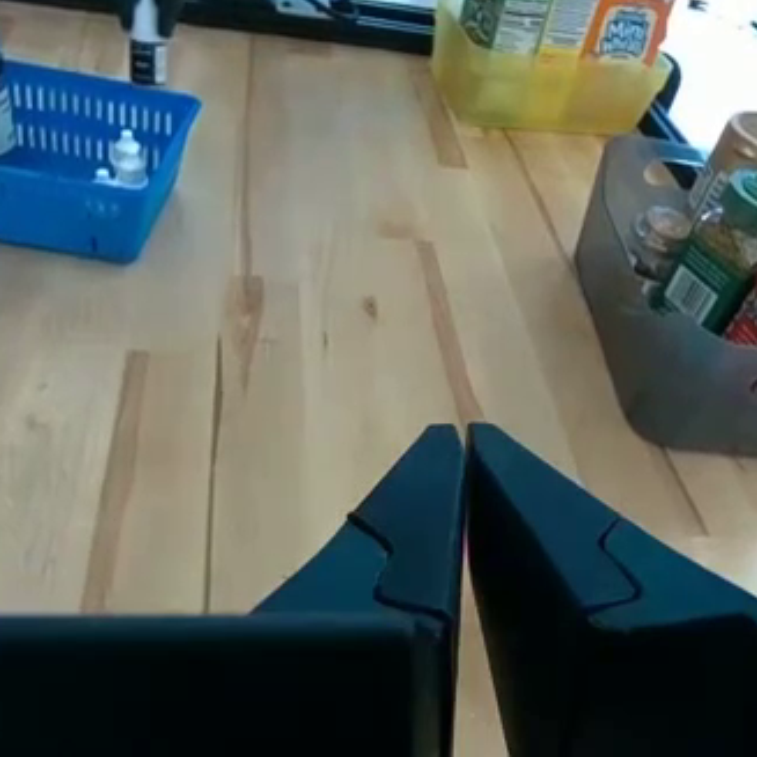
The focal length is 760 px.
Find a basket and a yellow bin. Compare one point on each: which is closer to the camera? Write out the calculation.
Basket: pixel (21, 200), depth ≈ 38.4 cm
Yellow bin: pixel (510, 89), depth ≈ 61.1 cm
Comparison: 38.4 < 61.1
Closer to the camera: basket
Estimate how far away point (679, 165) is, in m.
0.500
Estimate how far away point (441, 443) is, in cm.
9.8
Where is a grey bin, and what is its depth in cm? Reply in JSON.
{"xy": [700, 385], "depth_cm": 36.2}
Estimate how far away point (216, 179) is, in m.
0.500
